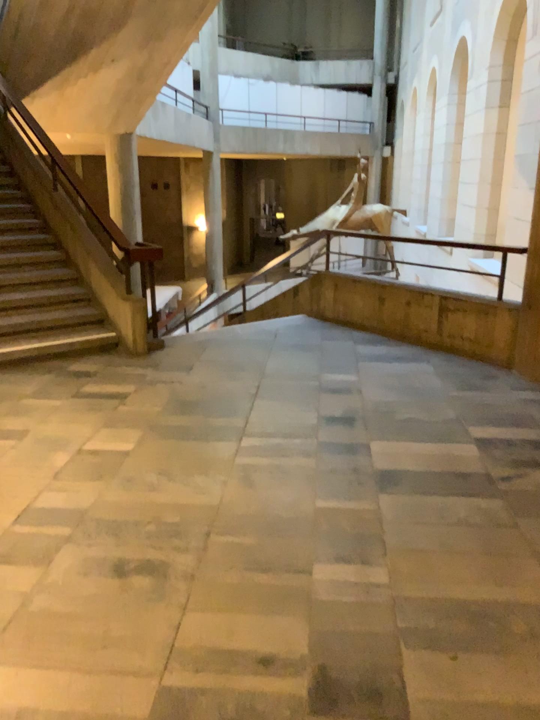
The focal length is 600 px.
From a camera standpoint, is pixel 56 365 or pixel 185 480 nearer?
pixel 185 480

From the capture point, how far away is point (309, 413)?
394 cm

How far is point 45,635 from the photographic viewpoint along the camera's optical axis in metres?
2.05

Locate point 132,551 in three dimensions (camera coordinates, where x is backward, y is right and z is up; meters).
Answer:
(-2.51, -0.57, -0.83)

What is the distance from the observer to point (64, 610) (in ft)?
7.11

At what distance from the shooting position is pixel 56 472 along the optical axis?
3184 millimetres

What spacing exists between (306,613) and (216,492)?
0.94 metres

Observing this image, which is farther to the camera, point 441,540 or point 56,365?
point 56,365

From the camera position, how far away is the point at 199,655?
196 centimetres

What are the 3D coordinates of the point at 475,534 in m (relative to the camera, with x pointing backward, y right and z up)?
(-2.64, 0.90, -0.80)

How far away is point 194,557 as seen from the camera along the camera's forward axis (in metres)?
2.47

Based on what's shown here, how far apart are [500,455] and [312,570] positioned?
151 cm

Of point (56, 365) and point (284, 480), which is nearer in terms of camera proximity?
point (284, 480)

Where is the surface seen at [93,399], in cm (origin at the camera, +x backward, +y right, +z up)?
(-418, -122, -33)

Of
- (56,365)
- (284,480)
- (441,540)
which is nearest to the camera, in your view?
(441,540)

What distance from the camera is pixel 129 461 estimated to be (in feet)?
10.8

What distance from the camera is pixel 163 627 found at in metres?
2.09

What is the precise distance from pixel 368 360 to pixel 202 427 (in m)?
1.74

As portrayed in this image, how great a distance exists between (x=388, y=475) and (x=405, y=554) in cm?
67

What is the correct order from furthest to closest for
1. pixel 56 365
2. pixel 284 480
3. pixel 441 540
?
pixel 56 365 → pixel 284 480 → pixel 441 540

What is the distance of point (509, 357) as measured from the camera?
4812 mm

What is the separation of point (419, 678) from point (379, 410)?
220 cm

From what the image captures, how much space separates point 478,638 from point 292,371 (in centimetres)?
281
